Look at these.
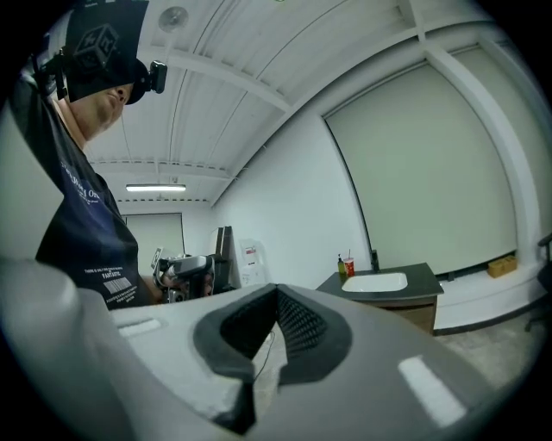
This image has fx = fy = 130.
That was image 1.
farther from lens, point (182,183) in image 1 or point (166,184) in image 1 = point (182,183) in image 1
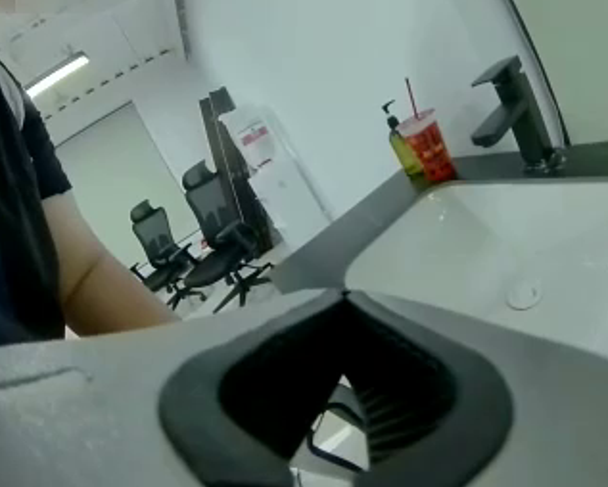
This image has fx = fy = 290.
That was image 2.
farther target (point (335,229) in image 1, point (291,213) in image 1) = point (291,213) in image 1
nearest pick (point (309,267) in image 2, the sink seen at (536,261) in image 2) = the sink seen at (536,261) in image 2
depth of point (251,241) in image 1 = 2.1 m
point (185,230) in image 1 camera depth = 3.4 m
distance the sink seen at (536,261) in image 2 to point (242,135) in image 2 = 1.8 m
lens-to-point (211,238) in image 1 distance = 3.3 m
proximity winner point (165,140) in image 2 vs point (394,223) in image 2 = point (394,223) in image 2
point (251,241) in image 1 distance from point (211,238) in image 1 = 1.8 m
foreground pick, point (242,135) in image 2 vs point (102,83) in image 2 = point (242,135) in image 2
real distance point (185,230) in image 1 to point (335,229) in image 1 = 3.9 m
